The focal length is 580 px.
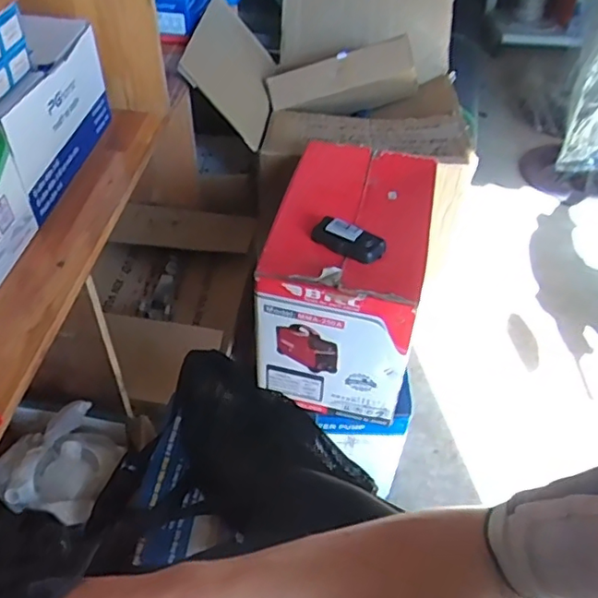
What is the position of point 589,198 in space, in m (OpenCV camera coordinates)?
(0.928, -0.320, 1.863)

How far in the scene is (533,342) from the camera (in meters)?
1.503

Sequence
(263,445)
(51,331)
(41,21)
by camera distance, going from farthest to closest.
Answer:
1. (41,21)
2. (263,445)
3. (51,331)

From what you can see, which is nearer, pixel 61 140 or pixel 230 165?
pixel 61 140

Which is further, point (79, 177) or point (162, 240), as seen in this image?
point (162, 240)

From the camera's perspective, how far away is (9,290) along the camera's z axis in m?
0.676

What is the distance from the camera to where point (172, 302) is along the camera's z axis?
1097 mm

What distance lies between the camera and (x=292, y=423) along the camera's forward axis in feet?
2.269

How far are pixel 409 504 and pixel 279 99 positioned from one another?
88.3cm

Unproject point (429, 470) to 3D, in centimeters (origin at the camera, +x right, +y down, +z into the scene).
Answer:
(27.8, 36.4, 124.0)

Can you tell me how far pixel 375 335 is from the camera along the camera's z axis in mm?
814

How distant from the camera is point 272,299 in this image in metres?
0.818

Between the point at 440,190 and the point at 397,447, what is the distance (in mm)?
521

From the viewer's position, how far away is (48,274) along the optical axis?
67.7 centimetres

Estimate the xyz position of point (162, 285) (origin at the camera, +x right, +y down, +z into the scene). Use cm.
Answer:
(-26.2, -2.6, 112.1)

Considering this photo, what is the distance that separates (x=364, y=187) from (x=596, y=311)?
3.177 feet

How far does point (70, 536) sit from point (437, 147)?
928 millimetres

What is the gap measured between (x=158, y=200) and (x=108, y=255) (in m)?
0.160

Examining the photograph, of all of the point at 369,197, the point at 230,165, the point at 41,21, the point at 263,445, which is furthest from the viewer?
the point at 230,165

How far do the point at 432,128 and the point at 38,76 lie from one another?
29.50 inches

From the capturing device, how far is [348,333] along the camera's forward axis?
0.823 m

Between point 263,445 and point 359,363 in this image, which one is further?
point 359,363

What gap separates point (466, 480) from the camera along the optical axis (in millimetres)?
1237
